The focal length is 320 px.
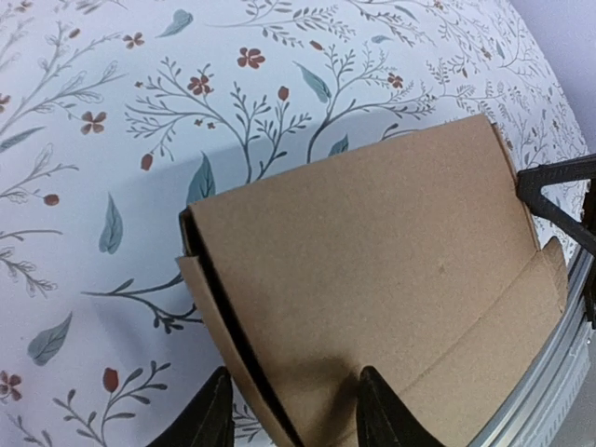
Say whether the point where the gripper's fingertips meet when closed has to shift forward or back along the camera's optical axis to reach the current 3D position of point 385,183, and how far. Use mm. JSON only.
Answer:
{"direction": "forward", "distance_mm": 22}

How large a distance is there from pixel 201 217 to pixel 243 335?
0.04 metres

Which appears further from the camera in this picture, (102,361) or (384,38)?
(384,38)

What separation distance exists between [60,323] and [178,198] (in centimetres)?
8.0

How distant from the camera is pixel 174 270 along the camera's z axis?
0.13 metres

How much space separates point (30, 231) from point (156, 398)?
0.310ft

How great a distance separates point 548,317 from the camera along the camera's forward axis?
0.459 feet

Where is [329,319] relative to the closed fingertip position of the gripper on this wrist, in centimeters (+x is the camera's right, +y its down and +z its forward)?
(1.0, -2.1, 0.2)

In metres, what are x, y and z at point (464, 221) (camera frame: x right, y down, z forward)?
(0.076, 0.001, 0.129)

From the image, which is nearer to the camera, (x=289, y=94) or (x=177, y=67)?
(x=177, y=67)

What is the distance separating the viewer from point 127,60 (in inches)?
5.50

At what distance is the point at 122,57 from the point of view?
139 millimetres

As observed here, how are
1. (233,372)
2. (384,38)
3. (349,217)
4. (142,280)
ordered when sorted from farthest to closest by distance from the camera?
(384,38), (142,280), (349,217), (233,372)

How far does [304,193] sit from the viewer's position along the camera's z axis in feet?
0.33

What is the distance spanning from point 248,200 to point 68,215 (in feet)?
0.30

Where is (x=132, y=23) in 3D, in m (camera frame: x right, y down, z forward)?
(-0.094, -0.113, 0.144)

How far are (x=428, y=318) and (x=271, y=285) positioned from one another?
6.3cm

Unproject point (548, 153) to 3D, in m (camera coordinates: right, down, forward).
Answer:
(0.301, -0.078, 0.290)

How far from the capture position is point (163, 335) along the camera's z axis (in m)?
0.12

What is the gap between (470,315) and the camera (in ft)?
0.39

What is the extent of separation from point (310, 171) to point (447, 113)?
17.7 cm

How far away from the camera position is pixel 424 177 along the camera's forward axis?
0.408 feet

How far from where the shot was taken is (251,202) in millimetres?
95

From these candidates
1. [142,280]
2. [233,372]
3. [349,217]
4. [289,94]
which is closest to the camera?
[233,372]

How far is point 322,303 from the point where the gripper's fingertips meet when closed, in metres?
0.03

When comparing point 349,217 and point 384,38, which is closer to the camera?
point 349,217

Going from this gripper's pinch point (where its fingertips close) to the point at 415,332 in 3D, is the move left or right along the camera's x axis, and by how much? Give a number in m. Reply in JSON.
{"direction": "right", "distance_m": 0.044}
